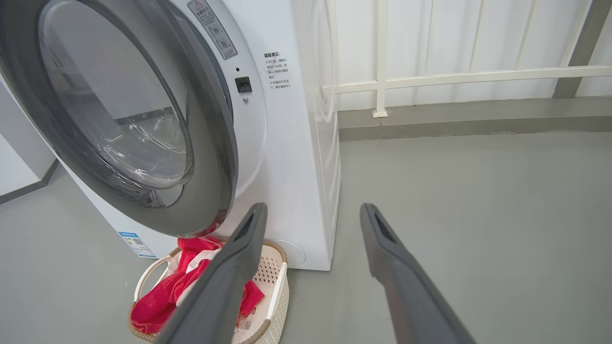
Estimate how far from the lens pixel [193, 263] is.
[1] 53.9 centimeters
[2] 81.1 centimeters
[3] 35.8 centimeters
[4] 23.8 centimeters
1

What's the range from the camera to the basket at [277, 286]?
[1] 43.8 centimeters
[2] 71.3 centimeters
1

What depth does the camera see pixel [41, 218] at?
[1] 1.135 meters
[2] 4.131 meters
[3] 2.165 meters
1

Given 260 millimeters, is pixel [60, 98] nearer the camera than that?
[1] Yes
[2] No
2

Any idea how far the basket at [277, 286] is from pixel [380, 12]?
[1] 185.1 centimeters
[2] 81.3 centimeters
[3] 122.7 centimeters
3

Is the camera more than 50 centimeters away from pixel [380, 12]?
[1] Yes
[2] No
1

